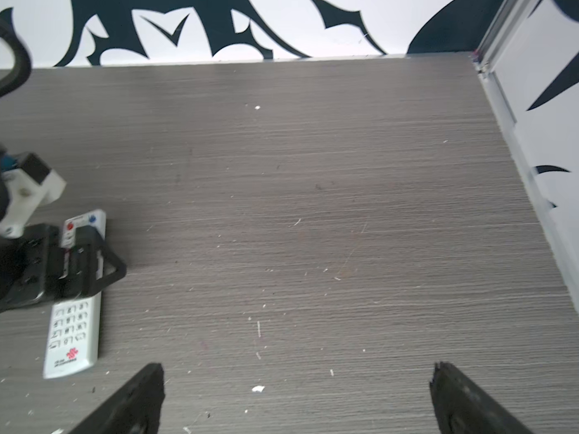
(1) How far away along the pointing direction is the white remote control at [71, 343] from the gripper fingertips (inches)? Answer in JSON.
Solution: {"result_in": 6.1}
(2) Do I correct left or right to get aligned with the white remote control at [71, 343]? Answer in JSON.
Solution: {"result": "left"}
